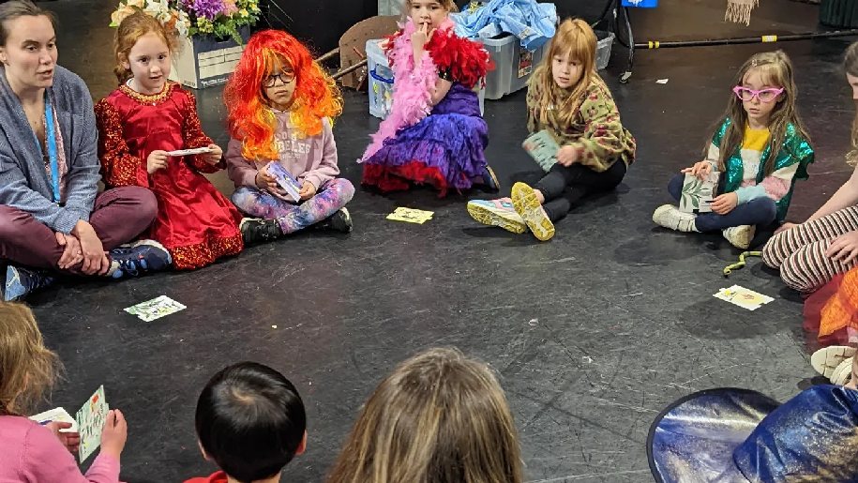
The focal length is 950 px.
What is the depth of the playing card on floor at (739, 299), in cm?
325.0
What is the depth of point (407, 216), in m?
3.938
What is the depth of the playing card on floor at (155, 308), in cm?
315.6
